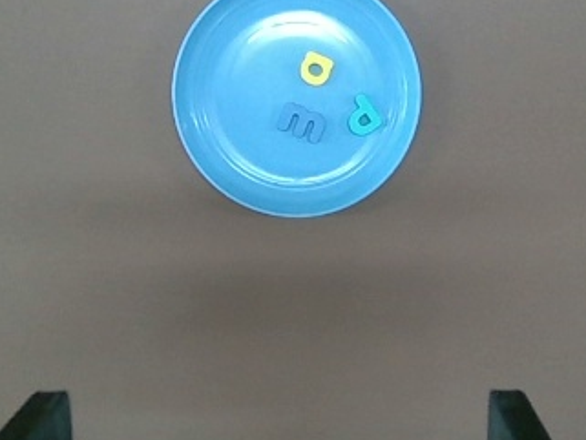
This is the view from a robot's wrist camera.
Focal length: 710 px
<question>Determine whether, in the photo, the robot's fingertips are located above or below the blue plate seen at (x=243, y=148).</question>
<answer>Below</answer>
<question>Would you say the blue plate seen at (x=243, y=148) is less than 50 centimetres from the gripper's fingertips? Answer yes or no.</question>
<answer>Yes</answer>
